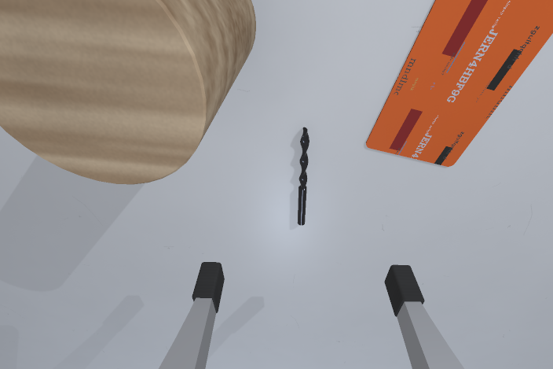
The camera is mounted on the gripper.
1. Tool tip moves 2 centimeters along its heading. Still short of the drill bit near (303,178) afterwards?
Yes
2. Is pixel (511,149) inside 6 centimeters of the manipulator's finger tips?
No
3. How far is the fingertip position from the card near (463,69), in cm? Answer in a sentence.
From the fingertips, the distance to the card near (463,69) comes to 12.1 centimeters.
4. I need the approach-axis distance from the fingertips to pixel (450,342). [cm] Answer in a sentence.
Pixel (450,342) lies ahead of the gripper tips, along the gripper axis, by 5.0 centimeters.
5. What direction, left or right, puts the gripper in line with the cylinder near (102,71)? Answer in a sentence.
To center on the cylinder near (102,71), the arm must translate left.
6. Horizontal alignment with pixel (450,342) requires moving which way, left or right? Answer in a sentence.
Relative to the gripper, pixel (450,342) is on the right.
